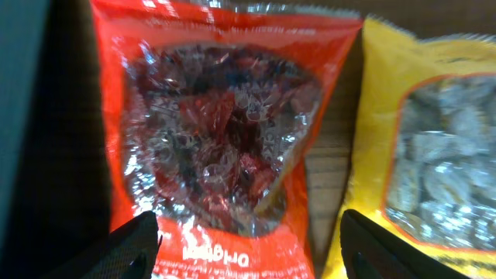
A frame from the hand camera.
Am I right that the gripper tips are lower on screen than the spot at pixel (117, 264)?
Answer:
No
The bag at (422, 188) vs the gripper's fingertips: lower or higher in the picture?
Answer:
Higher
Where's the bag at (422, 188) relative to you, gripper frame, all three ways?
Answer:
Right by 8 centimetres, up by 1 centimetre and forward by 2 centimetres
